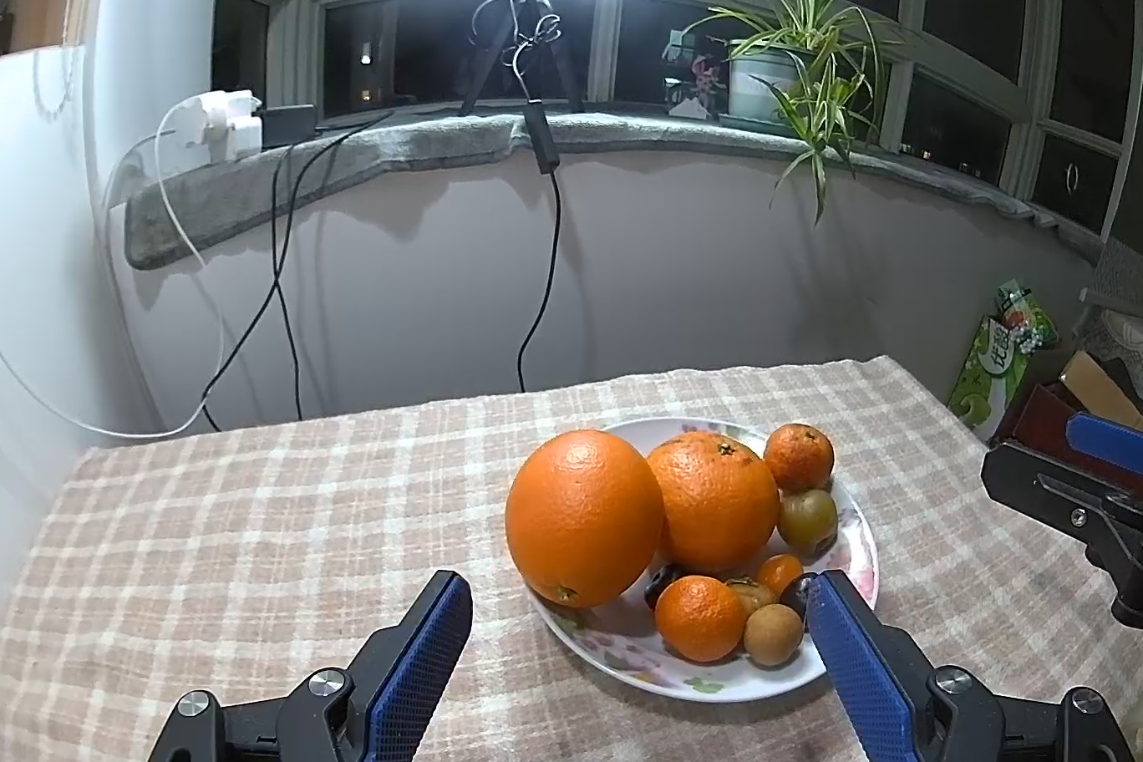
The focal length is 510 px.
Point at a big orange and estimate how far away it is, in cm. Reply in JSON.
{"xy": [582, 504], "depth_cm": 18.3}
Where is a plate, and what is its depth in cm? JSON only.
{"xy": [615, 636], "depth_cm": 20.4}
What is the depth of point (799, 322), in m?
0.610
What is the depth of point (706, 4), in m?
0.881
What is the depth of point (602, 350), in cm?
55.6
